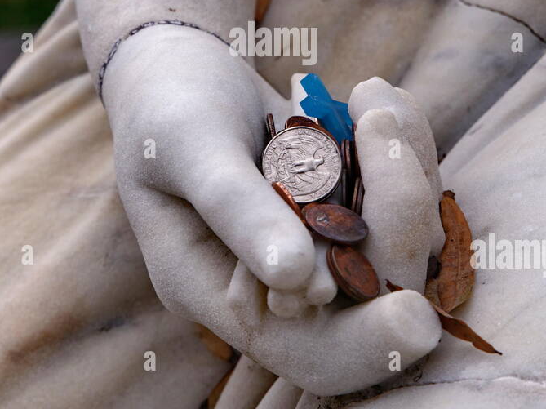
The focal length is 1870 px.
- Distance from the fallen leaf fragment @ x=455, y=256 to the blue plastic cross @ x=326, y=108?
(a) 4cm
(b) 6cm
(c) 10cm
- (b) 6cm
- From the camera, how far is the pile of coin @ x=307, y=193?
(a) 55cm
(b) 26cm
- (a) 55cm
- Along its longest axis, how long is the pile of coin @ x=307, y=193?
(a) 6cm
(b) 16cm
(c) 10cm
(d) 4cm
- (a) 6cm
